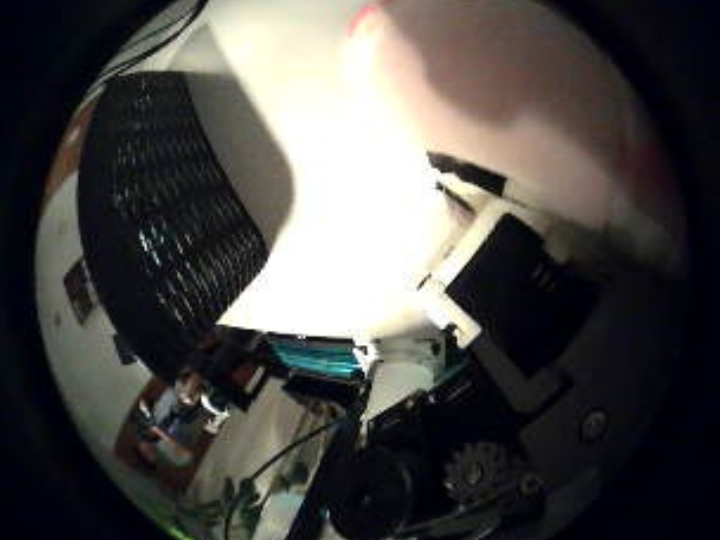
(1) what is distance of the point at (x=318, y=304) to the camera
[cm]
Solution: Depth: 18.3 cm.
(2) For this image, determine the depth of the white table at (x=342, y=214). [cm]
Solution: That's 12.7 cm.
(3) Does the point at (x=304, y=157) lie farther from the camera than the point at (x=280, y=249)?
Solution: No
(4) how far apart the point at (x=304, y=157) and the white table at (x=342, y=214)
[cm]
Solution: Best guess: 5.0 cm.
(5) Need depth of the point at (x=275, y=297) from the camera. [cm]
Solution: I'd estimate 19.7 cm.
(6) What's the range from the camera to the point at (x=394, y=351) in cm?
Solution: 24.4 cm or so.
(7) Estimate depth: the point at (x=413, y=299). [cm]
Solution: Roughly 15.0 cm.
